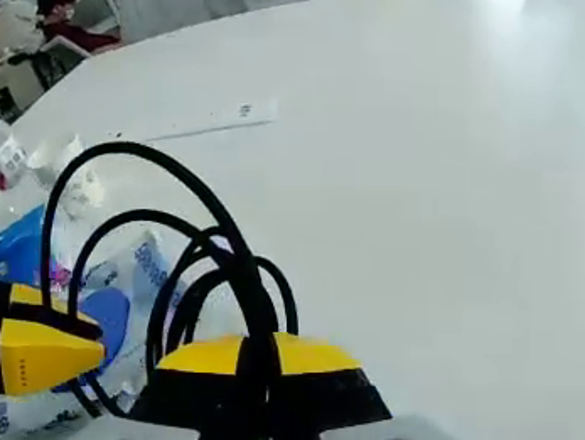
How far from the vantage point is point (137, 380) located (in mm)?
219

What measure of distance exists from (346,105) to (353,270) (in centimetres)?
24.2

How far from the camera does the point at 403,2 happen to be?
2.363 ft

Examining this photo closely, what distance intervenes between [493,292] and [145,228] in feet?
1.03

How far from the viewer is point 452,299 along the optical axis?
23.4cm

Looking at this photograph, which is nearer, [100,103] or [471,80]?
[471,80]

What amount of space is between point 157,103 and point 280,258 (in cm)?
40.3

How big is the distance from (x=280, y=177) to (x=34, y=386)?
287mm

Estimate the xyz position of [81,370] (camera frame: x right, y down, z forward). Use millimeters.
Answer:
(-87, 68, 124)

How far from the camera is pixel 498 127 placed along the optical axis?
347 millimetres

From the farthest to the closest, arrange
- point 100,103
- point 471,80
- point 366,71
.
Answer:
point 100,103
point 366,71
point 471,80

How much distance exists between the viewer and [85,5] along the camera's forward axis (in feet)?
7.34

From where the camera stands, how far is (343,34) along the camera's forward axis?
61.2 centimetres

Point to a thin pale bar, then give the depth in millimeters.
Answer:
(213, 118), 464 millimeters

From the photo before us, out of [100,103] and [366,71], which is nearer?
[366,71]

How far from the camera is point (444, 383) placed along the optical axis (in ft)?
0.64

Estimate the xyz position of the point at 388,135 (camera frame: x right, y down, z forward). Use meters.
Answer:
(0.106, -0.089, 0.370)

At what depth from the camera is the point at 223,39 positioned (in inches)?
28.65
